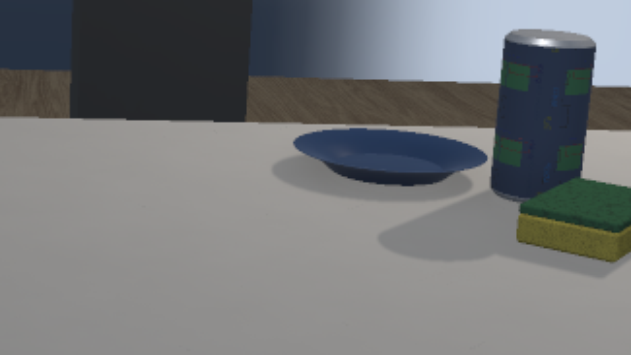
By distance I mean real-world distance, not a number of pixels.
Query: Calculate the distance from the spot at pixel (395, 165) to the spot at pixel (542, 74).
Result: 6 inches.
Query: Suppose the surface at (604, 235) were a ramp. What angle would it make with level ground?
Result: 89°.
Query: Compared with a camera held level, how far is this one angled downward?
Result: 14°.
